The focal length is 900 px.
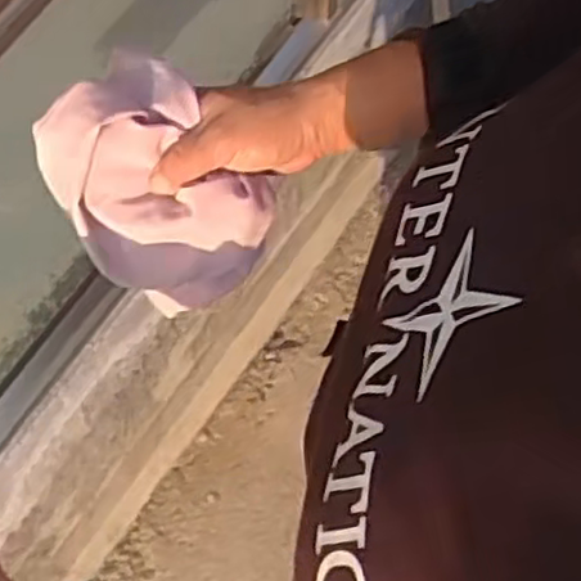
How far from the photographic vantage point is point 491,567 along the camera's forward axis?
241mm

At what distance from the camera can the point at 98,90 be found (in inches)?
19.56

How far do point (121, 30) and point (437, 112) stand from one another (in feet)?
1.14

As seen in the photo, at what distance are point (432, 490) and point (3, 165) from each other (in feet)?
4.68

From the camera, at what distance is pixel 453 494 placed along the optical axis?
266 mm

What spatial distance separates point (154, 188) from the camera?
1.735 ft

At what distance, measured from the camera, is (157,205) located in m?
0.53

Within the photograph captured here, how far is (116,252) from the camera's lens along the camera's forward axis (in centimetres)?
54.3

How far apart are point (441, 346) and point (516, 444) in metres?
0.06

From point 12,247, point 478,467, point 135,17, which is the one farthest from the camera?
point 12,247

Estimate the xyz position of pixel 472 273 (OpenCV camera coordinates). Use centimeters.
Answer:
(6.3, -0.6, 31.7)

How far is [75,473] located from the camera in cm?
110.7

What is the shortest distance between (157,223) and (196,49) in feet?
1.38

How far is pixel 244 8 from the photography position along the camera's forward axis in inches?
35.71

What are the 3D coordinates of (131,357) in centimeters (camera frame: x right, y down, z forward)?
(-18.6, 7.9, 105.3)

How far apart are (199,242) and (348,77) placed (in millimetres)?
130

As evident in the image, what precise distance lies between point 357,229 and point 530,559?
51.26 inches

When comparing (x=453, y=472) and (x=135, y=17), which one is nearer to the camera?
(x=453, y=472)

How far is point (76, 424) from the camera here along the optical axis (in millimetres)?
1035

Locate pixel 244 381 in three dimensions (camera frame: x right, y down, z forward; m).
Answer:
(-0.073, 0.145, 1.451)

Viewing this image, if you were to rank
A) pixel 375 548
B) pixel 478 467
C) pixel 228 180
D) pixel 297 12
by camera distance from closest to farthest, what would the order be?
pixel 478 467 < pixel 375 548 < pixel 228 180 < pixel 297 12

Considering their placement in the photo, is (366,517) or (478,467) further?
(366,517)
